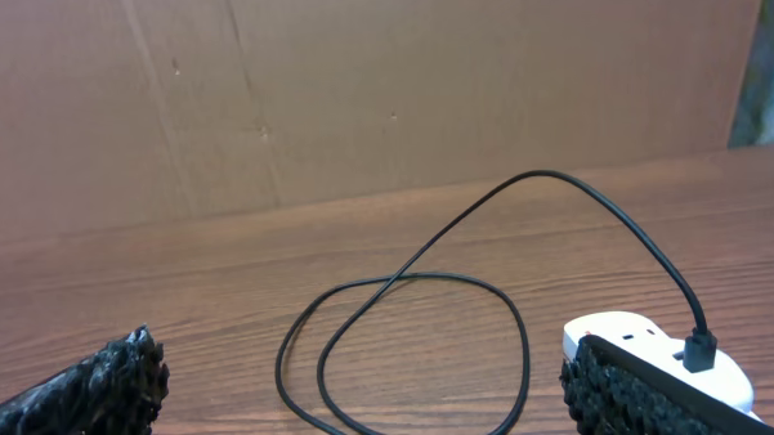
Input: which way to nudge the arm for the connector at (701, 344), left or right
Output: right
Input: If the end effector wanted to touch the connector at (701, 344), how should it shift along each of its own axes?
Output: 17.1 cm to the right, 8.6 cm down, 9.5 cm forward
